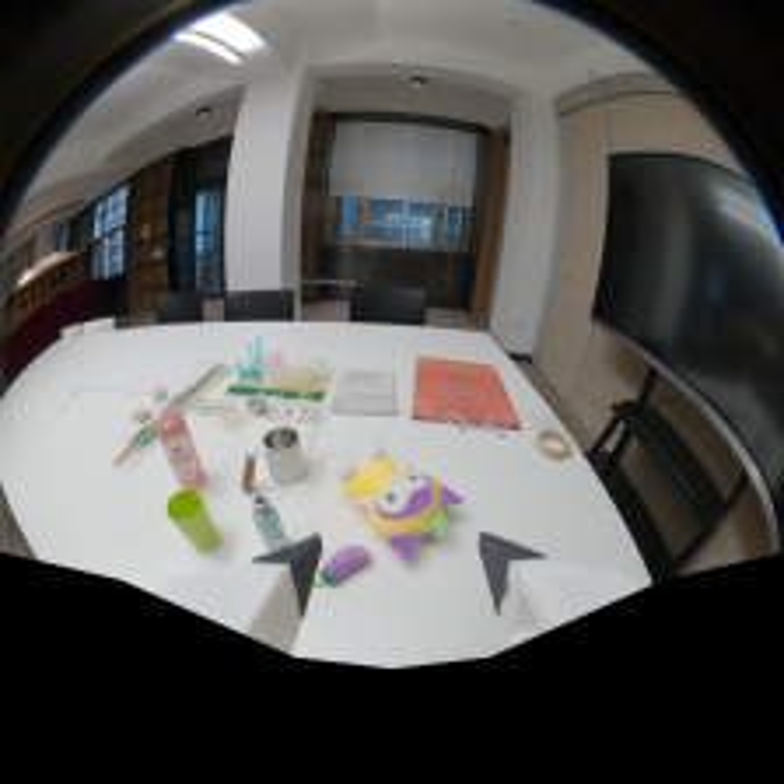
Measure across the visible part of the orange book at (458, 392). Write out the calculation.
True size: about 29.9 cm
Edge pixels: (413, 387), (510, 398)
Size in pixels = sqrt((510 - 413)^2 + (398 - 387)^2) = 98 px
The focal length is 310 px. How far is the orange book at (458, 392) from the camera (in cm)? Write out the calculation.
Distance from the camera = focal length * true size / size in pixels = 310 * 29.9 / 98 = 94.6 cm
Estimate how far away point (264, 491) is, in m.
0.530
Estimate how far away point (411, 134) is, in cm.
355.6
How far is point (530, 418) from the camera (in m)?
0.829
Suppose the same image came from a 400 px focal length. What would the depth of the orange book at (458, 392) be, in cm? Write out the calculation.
Distance from the camera = focal length * true size / size in pixels = 400 * 29.9 / 98 = 122.0 cm
